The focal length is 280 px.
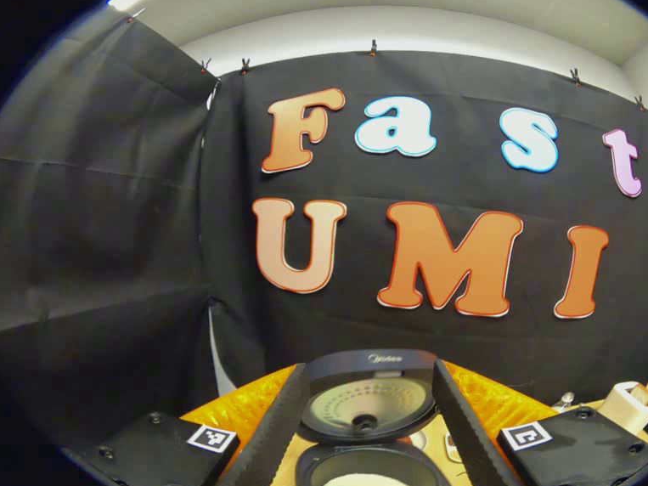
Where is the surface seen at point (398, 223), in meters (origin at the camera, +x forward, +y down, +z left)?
(0.685, -0.060, -0.193)

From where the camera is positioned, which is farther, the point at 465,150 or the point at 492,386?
the point at 465,150

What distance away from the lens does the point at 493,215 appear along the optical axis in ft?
1.890

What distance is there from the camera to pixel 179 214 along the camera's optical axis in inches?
34.34

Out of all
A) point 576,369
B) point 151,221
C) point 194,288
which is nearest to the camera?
point 576,369

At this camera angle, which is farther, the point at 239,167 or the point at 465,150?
the point at 239,167

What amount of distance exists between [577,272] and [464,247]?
13.86 inches

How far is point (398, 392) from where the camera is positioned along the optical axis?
29.7 cm

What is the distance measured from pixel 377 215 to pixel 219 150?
2.283 feet

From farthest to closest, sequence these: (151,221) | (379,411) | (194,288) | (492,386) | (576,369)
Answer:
(194,288) → (151,221) → (576,369) → (379,411) → (492,386)

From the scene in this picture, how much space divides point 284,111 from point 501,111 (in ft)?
2.298

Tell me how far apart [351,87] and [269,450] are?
0.944 meters

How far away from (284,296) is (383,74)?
0.880 metres

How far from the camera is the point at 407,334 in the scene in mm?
683

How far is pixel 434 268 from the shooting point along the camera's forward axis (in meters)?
0.646

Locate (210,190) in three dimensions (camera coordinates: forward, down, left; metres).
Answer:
(0.964, -0.226, 0.441)

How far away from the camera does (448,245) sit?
0.629 m

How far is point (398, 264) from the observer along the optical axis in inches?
27.06

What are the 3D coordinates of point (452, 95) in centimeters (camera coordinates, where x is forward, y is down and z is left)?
(59.9, -48.1, -34.1)

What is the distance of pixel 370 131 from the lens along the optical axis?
714mm

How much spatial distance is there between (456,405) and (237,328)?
102.1 centimetres

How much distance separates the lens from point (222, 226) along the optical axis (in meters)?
0.964
